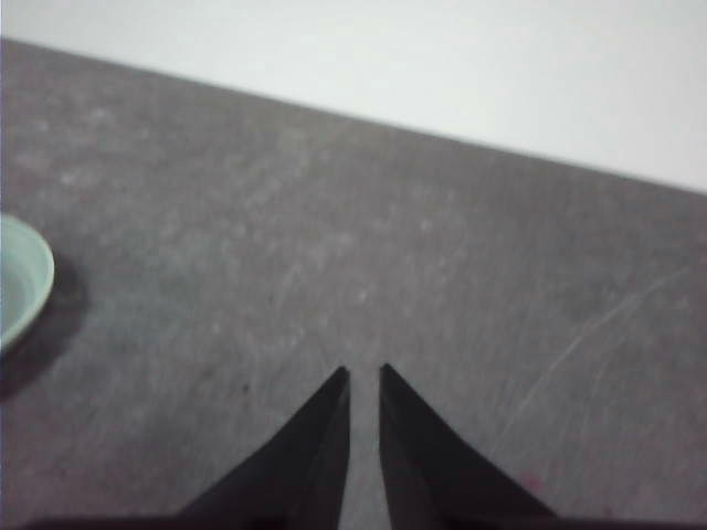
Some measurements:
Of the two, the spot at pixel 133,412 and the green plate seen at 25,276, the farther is the green plate seen at 25,276.
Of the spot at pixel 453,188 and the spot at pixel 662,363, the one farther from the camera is the spot at pixel 453,188.
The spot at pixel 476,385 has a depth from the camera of 31.0 cm.
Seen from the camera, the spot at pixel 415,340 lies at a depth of 33.6 cm.
